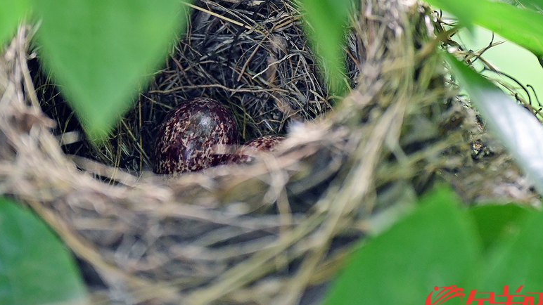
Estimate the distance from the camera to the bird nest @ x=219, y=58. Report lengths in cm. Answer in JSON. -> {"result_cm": 17}
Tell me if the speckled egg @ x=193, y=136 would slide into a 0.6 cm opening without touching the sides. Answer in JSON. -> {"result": false}
